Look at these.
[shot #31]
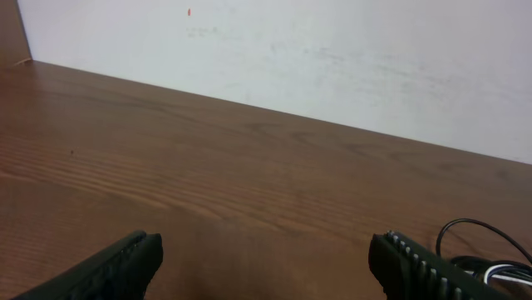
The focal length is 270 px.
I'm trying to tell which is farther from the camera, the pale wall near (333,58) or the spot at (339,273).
the pale wall near (333,58)
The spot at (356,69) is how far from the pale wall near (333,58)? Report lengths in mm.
approximately 56 mm
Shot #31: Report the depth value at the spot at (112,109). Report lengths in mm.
approximately 489 mm
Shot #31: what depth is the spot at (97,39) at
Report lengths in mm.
approximately 575 mm
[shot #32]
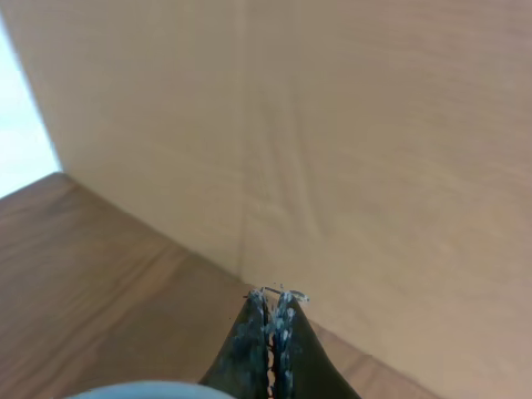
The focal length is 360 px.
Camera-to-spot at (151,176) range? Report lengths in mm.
approximately 482 mm
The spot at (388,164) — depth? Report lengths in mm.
approximately 281 mm
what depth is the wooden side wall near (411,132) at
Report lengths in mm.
approximately 258 mm
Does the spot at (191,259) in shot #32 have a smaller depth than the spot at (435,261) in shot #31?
no
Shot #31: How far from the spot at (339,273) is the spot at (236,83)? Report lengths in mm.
approximately 443 mm
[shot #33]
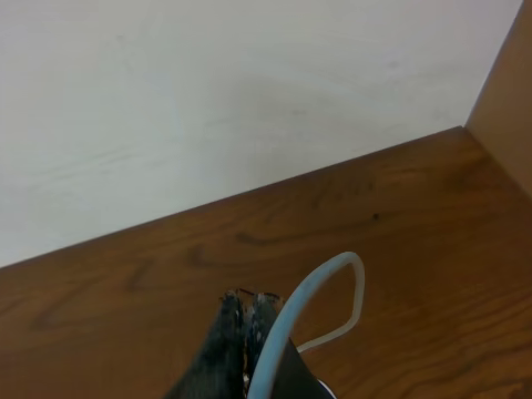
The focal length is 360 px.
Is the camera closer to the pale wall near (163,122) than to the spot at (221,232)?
yes
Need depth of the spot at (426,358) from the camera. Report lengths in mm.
approximately 410 mm
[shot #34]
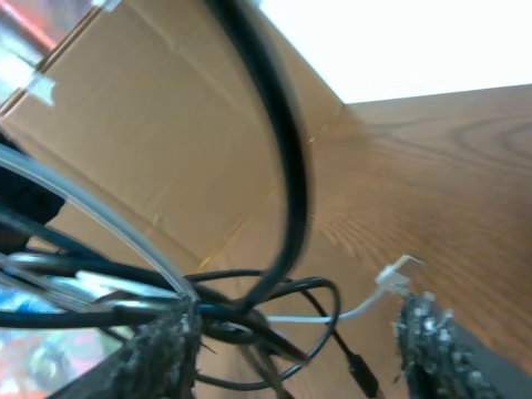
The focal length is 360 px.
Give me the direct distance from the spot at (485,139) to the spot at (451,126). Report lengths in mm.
approximately 90 mm
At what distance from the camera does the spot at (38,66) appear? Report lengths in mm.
approximately 840 mm
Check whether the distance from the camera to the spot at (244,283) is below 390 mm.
no
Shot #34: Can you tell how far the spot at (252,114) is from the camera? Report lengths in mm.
approximately 966 mm
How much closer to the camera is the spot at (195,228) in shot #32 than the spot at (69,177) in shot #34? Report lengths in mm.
405 mm
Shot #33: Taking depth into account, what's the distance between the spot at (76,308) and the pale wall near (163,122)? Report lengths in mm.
approximately 285 mm
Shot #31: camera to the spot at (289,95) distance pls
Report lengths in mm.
approximately 603 mm
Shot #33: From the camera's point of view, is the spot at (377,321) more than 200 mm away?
yes
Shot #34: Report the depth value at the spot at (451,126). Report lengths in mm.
approximately 564 mm
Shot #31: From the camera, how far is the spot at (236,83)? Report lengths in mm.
approximately 599 mm
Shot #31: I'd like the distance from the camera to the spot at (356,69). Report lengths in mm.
approximately 564 mm
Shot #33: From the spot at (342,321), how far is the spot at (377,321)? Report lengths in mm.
approximately 41 mm
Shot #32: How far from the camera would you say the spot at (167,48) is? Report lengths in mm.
approximately 345 mm
